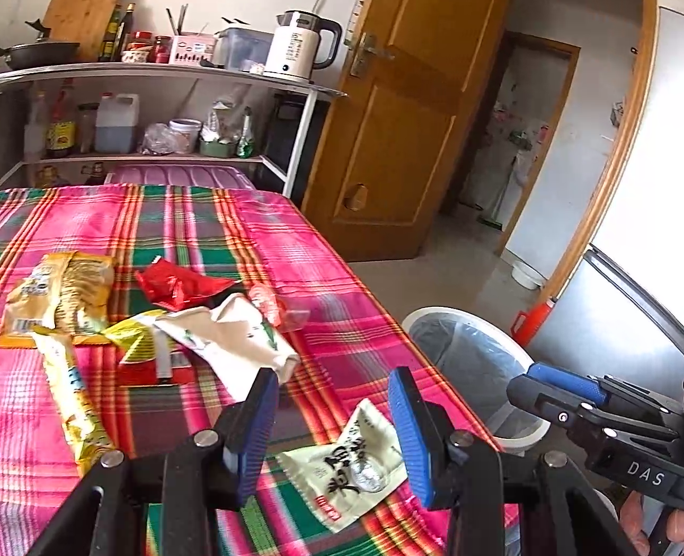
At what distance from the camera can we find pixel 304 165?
1210mm

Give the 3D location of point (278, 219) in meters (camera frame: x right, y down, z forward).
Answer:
(-0.091, -0.084, 0.457)

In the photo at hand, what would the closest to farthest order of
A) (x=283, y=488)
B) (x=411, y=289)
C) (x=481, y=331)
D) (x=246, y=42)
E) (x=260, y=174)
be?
(x=283, y=488), (x=481, y=331), (x=246, y=42), (x=260, y=174), (x=411, y=289)

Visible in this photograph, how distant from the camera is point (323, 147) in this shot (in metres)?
1.119

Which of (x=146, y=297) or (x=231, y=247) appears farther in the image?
(x=231, y=247)

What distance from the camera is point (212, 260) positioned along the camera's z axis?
12.72 inches

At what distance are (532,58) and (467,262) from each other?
2.244 m

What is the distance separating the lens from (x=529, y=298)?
1.974 meters

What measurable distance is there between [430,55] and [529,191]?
161.3 cm

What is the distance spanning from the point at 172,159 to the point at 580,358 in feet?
4.591

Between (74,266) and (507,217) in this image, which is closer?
(74,266)

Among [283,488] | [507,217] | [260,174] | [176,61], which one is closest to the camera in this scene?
[283,488]

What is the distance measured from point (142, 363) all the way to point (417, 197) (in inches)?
59.86

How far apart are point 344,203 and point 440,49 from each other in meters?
0.807

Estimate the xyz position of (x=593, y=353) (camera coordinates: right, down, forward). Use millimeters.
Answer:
(599, 171, 588)

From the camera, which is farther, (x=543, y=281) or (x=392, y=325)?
(x=543, y=281)

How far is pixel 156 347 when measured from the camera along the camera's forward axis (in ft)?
0.598

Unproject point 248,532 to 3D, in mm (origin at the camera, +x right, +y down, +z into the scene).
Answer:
(-47, 130, 125)

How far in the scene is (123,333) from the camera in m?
0.175

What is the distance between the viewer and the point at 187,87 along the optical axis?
102.6 centimetres

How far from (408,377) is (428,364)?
19.4 cm

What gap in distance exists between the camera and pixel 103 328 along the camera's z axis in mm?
193

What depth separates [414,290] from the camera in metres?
1.518
